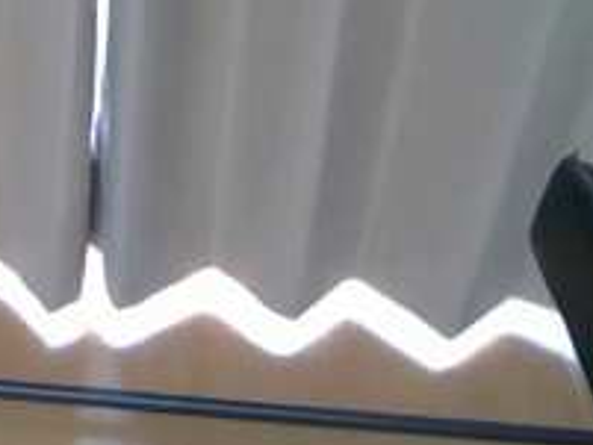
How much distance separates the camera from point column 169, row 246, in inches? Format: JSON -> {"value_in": 41.3}
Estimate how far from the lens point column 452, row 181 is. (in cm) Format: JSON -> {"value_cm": 100.0}
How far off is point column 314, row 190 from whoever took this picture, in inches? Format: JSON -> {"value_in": 38.7}
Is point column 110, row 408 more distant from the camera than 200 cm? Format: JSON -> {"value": false}
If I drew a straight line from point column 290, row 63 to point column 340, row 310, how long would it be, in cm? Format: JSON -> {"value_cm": 32.8}
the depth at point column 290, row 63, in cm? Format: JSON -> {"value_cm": 91.1}
